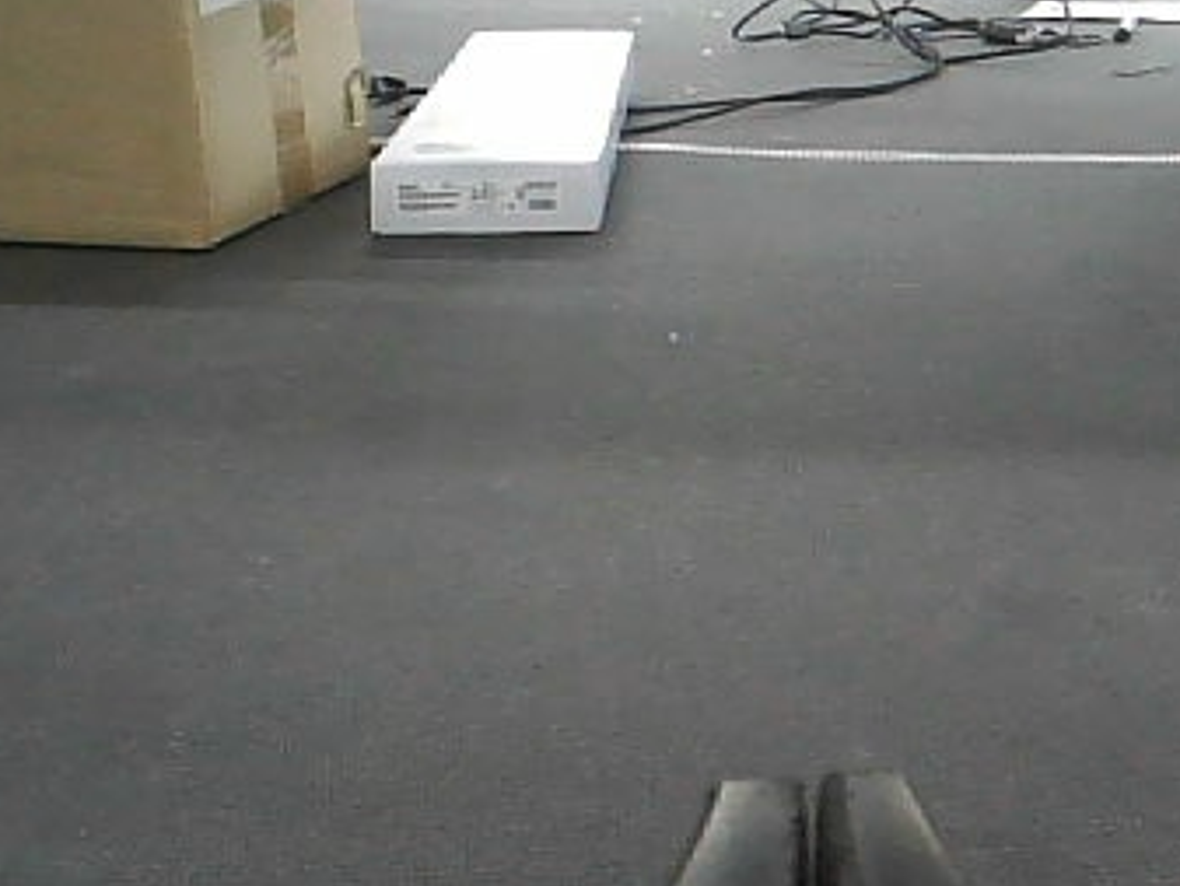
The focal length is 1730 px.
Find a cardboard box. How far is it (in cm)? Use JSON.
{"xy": [43, 22], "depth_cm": 99.1}
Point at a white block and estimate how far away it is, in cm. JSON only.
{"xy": [509, 145], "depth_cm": 110.0}
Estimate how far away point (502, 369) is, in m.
0.830
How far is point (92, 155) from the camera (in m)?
1.018
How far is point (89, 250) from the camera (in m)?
1.044
